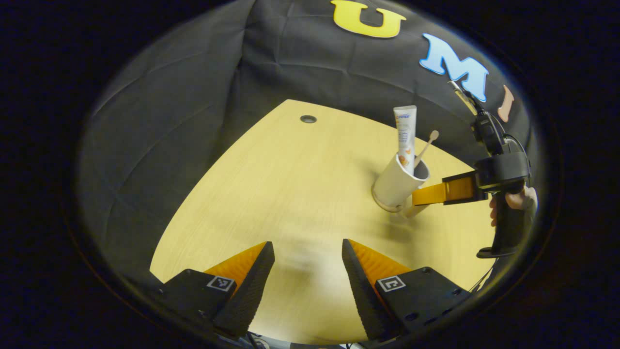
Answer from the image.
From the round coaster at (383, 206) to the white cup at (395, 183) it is 7.1 cm.
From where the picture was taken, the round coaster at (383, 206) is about 30.4 cm away.
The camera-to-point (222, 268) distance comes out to 7.8 cm.
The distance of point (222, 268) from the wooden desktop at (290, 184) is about 25.3 cm.
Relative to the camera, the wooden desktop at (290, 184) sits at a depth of 32.3 cm.
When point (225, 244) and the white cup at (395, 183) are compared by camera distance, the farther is the white cup at (395, 183).
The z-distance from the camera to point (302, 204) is 29.7 cm.
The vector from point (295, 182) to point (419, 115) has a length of 69.7 cm.
